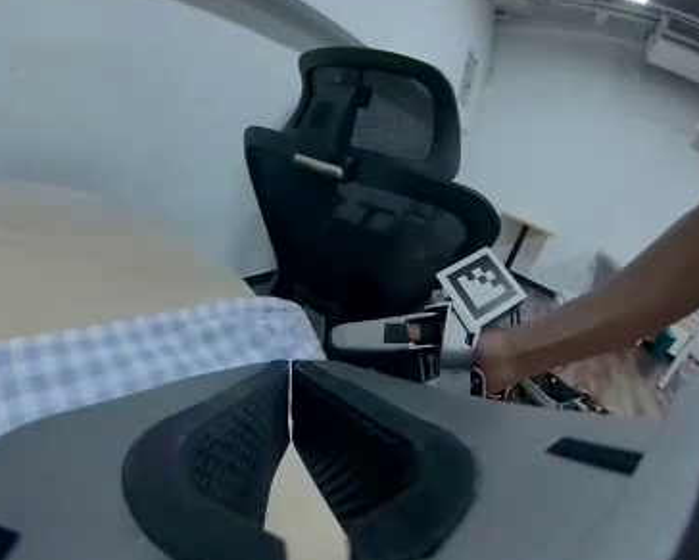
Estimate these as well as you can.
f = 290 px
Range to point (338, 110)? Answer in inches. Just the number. 14.6
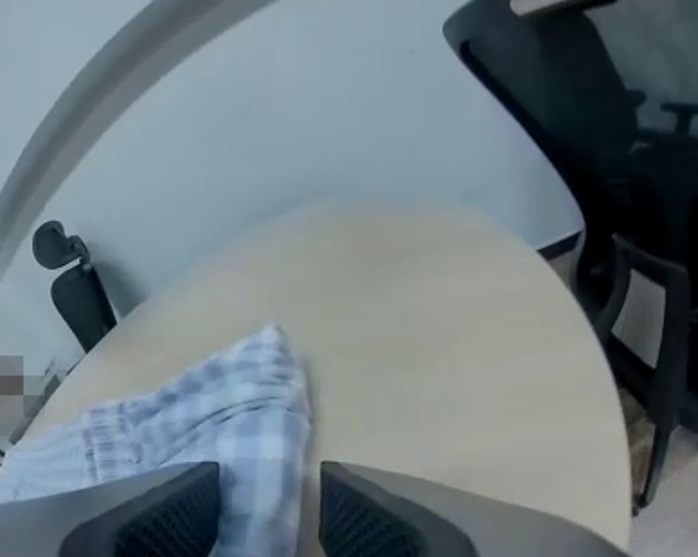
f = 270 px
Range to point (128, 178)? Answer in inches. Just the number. 31.7
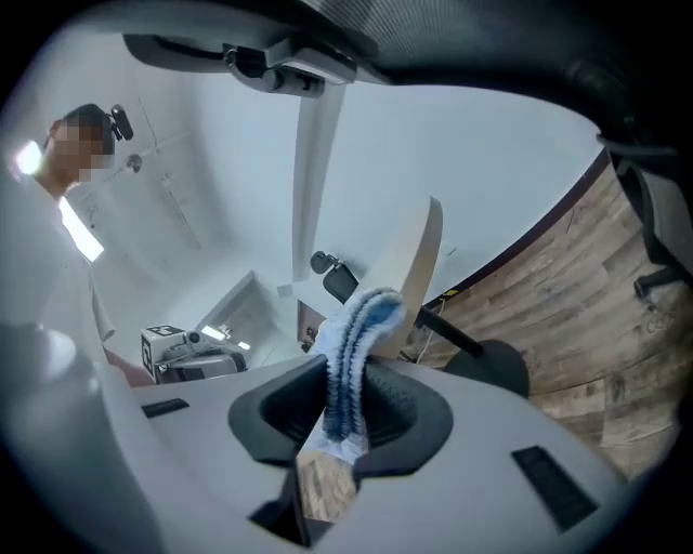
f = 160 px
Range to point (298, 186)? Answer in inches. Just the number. 43.3
